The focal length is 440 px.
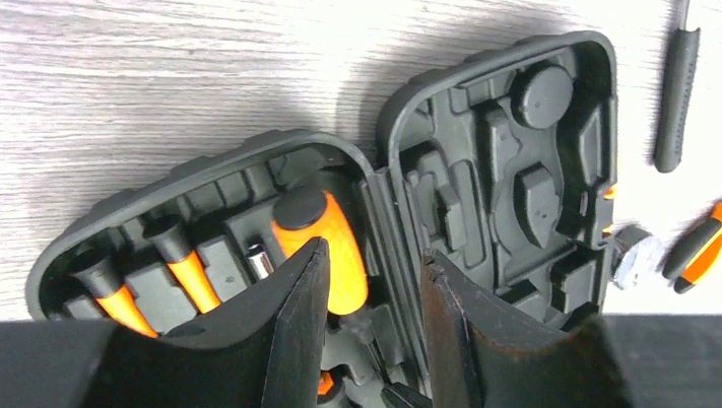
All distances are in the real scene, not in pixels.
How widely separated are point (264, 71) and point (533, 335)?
160 mm

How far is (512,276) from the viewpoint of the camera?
0.998 feet

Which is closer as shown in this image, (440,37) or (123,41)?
(123,41)

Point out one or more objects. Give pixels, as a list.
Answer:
- thick orange screwdriver handle (342, 251)

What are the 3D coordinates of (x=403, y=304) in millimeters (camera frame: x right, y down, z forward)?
(24, 57, 245)

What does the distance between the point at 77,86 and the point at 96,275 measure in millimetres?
72

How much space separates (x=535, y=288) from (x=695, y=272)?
232mm

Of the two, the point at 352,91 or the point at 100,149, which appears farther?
the point at 352,91

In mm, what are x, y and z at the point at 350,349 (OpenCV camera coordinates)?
(-5, 82, 249)

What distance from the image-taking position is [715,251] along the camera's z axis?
1.330ft

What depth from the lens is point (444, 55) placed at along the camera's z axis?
222 mm

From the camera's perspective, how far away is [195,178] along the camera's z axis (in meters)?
0.168

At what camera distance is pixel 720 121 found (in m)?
0.347

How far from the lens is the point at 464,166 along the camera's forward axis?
240 mm

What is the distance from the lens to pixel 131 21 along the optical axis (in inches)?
6.54

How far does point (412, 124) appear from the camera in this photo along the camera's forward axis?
0.215m

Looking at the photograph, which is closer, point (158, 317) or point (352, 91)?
point (158, 317)

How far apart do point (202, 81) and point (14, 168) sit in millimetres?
77
